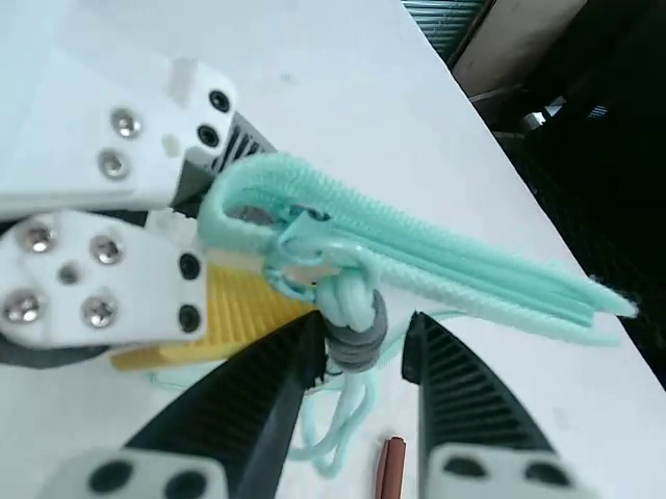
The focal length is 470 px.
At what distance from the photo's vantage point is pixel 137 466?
2.92 inches

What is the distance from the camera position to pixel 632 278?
1.995ft

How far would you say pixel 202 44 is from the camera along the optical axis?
36.9 cm

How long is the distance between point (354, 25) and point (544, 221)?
262 mm

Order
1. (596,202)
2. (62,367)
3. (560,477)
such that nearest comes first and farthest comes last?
(560,477) → (62,367) → (596,202)

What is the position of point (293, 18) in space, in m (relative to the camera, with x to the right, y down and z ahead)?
(-0.044, -0.210, 0.427)

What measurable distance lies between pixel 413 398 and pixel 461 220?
0.161 m

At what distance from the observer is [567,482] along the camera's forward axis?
2.88 inches

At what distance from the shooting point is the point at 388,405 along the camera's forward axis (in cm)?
29.8

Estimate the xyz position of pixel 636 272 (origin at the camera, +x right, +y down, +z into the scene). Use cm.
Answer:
(37.6, 3.0, 60.2)

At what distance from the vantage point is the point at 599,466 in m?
0.338

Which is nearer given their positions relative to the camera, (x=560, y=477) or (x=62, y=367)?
(x=560, y=477)

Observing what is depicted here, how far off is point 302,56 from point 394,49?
10.9 cm

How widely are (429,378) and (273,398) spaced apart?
0.034 meters

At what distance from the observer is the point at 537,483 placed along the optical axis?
2.87 inches

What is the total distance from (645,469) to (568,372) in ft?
0.290

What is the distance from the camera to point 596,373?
14.79 inches

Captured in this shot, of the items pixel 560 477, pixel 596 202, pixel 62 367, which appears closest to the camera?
pixel 560 477

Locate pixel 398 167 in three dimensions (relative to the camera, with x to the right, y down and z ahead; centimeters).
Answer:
(4.7, -6.9, 39.6)

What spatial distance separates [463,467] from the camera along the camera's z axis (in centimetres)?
7.6

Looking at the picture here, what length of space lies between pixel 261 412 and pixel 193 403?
0.014 meters

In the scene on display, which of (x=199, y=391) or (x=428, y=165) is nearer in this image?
(x=199, y=391)
